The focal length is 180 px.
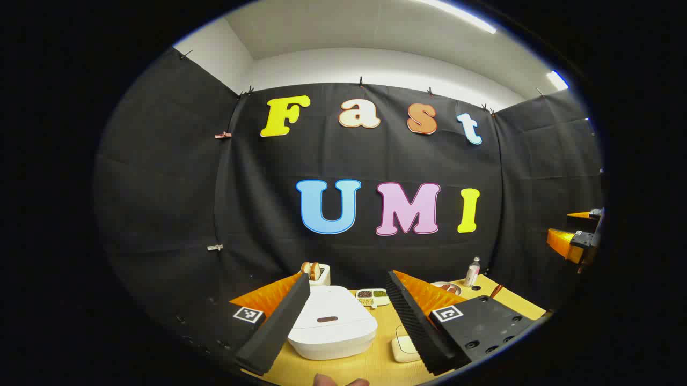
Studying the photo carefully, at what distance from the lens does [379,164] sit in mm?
882

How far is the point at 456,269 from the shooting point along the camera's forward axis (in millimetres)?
804

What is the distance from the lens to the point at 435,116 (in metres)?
0.880

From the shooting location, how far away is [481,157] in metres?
0.860

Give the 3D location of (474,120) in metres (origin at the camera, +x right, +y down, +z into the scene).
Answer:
(0.947, -0.624, 0.857)

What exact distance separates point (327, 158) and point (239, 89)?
1077 millimetres

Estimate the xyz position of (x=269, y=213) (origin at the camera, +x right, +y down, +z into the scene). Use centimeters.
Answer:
(-40.7, 10.9, 86.5)

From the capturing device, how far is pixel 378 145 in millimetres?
887

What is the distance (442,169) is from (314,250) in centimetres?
87.6

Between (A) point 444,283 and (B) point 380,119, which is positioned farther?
(B) point 380,119

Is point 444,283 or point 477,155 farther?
point 477,155

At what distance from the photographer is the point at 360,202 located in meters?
0.865

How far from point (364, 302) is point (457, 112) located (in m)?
1.431

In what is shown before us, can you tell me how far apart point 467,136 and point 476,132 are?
128mm

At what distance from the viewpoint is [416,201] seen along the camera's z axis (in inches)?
33.46

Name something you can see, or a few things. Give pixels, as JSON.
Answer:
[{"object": "shut white rice cooker", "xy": [333, 327]}, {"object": "counter", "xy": [375, 364]}]

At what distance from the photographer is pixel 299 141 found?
89.3 cm
